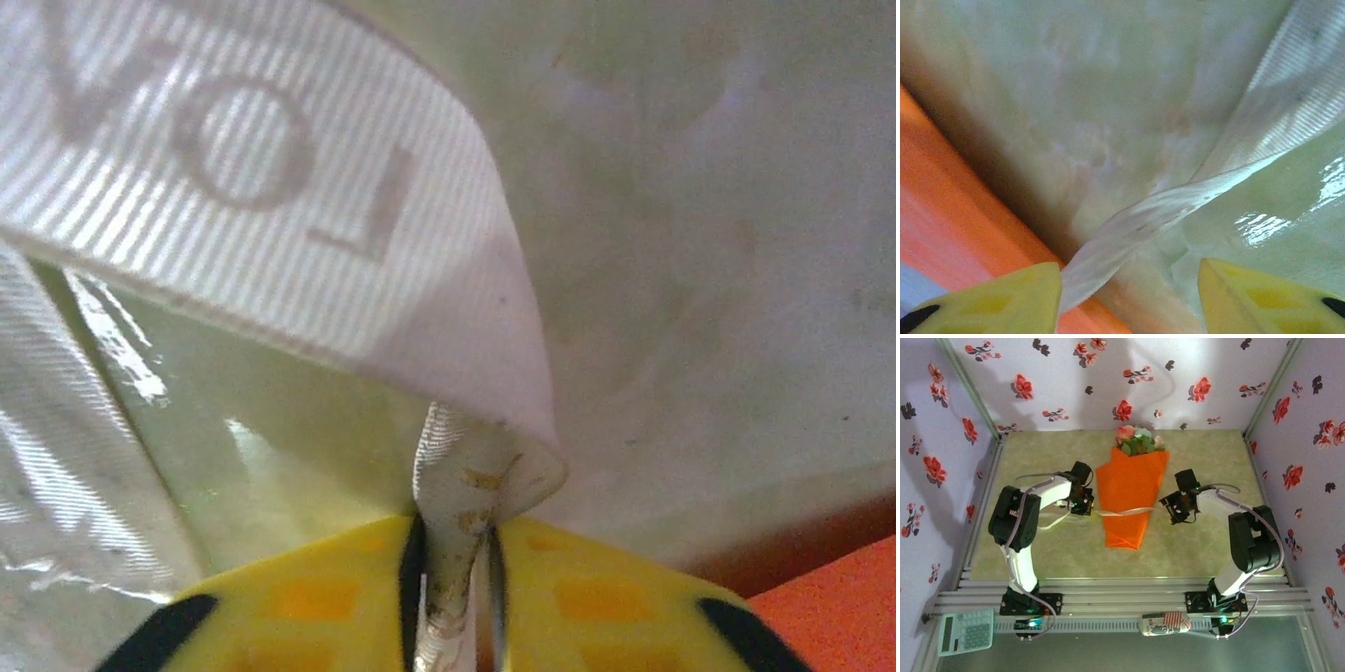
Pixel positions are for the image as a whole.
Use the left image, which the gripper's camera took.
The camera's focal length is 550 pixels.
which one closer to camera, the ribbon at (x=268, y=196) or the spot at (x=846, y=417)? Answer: the ribbon at (x=268, y=196)
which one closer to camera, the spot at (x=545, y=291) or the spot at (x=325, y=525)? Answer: the spot at (x=545, y=291)
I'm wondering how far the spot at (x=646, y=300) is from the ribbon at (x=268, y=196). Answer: 4.6cm
